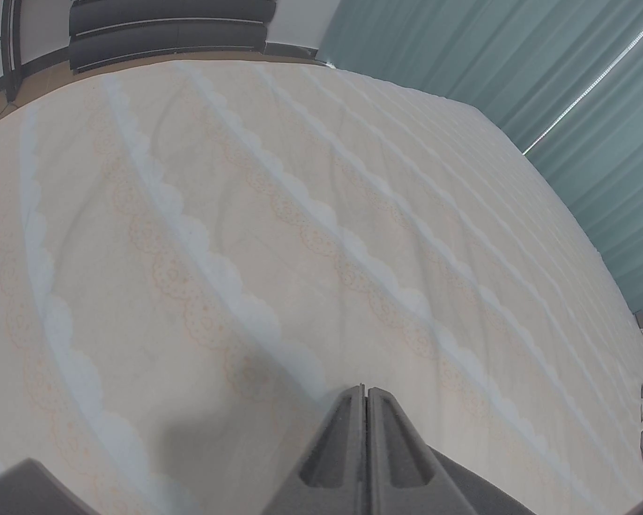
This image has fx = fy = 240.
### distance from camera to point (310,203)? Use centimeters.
16.8 cm.

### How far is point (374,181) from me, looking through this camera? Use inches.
It's about 8.3 in away.

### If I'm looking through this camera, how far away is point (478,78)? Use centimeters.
I'd say 99.7 cm.

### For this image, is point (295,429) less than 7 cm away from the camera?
No.

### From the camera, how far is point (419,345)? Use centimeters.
13.2 cm from the camera.

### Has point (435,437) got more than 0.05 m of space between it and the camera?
Yes.

